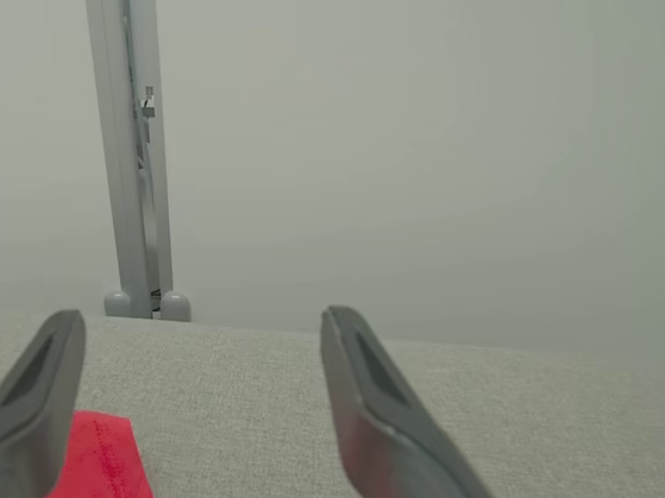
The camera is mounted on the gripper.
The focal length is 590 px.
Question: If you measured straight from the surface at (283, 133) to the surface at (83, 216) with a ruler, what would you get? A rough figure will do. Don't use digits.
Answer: twenty-seven centimetres

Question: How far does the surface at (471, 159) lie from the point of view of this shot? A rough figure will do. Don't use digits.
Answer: sixty-six centimetres

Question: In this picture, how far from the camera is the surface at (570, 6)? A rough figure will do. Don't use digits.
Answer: sixty centimetres

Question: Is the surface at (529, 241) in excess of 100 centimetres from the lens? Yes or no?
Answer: no

